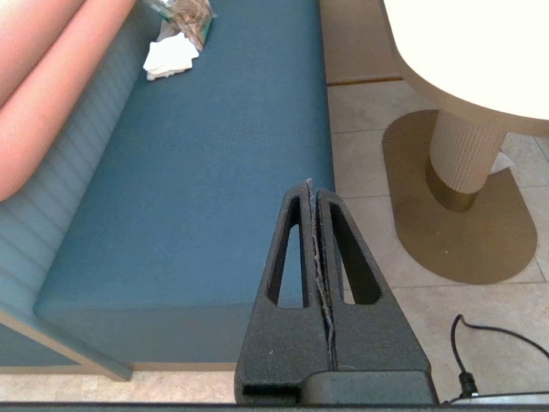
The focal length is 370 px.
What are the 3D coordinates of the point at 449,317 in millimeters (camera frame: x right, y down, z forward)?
(500, 317, 1051)

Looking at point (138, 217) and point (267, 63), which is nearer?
point (138, 217)

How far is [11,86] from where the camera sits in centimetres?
60.5

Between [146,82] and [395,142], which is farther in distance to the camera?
[395,142]

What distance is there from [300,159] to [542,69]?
1.501ft

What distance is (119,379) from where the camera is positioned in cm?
94.6

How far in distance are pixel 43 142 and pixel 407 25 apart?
23.76 inches

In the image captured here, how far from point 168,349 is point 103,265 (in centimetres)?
25.7

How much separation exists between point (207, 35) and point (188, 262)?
80.5cm

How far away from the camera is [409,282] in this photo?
113.0 cm

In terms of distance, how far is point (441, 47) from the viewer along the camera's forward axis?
42.6cm

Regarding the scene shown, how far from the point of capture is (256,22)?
1.167 metres

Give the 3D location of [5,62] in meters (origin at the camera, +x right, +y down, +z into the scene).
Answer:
(-0.432, -0.230, 0.598)

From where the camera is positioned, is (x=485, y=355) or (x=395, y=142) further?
(x=395, y=142)

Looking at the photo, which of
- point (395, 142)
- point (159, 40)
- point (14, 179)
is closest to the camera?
point (14, 179)

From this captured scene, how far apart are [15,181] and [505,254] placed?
4.123 ft

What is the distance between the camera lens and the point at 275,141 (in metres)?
0.825

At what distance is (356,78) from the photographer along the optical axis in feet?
5.659

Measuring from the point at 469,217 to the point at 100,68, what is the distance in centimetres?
117.0

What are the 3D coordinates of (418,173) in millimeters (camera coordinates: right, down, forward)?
(529, -119, 1368)

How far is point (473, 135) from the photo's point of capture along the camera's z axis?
3.137 ft

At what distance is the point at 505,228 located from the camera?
1.180 meters

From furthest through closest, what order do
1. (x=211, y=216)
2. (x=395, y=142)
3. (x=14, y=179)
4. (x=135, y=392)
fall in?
1. (x=395, y=142)
2. (x=135, y=392)
3. (x=211, y=216)
4. (x=14, y=179)
